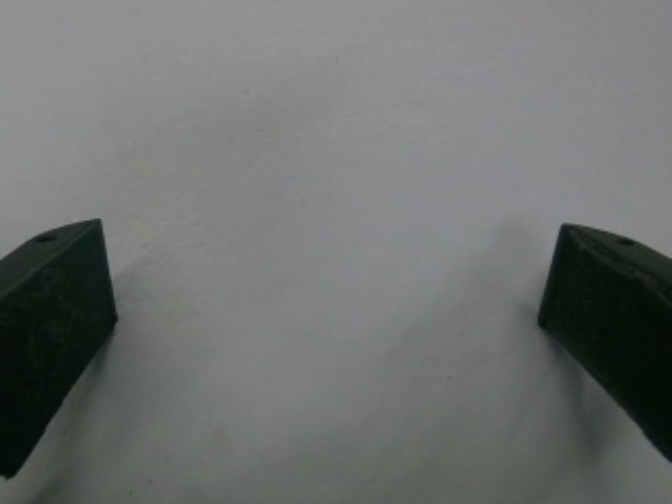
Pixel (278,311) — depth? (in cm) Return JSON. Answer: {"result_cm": 9.8}
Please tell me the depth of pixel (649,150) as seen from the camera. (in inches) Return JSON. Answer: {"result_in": 5.0}
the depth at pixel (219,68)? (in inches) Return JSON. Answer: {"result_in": 4.9}
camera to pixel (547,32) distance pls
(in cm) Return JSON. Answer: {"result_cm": 14.2}
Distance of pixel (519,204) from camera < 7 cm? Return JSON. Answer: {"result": false}
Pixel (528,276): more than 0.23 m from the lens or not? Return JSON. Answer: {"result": false}
